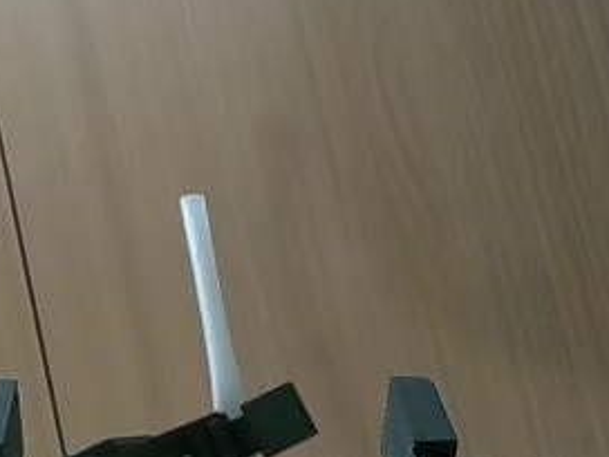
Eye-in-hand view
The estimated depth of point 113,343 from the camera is 52 centimeters.
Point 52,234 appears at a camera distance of 54 centimeters.
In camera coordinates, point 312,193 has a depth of 40 centimeters.
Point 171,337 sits 48 centimeters from the camera.
